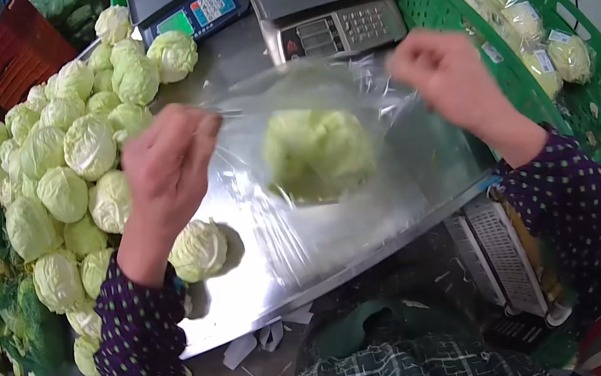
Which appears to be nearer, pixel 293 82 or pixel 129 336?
pixel 129 336

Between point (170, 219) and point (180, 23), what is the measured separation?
28.49 inches

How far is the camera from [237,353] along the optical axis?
121.4 cm

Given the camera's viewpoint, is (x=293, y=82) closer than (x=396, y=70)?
No

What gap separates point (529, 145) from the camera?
193 millimetres

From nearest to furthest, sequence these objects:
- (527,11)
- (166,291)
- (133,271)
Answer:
1. (133,271)
2. (166,291)
3. (527,11)

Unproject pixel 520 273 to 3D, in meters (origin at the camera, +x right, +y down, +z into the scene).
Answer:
(0.749, 0.310, 0.752)

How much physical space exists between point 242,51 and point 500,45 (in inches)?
23.83

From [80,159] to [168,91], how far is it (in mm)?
334

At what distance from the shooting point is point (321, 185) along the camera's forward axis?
0.341 m

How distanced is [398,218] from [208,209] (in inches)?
15.67

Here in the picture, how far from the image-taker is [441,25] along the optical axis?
49.9cm

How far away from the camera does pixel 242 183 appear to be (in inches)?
23.10

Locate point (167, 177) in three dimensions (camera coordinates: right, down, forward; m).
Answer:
(-0.090, -0.007, 0.180)

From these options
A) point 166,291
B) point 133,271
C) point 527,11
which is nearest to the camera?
point 133,271

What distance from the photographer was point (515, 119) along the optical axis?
18.7 cm

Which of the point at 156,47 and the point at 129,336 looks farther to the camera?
the point at 156,47

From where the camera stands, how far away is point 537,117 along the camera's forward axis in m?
0.334

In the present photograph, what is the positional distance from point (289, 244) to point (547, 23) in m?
0.886

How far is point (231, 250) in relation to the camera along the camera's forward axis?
0.560 m

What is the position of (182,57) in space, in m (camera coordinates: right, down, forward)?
(-0.299, -0.316, 0.620)

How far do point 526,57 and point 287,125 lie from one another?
22.87 inches

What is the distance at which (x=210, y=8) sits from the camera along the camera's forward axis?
0.682 meters
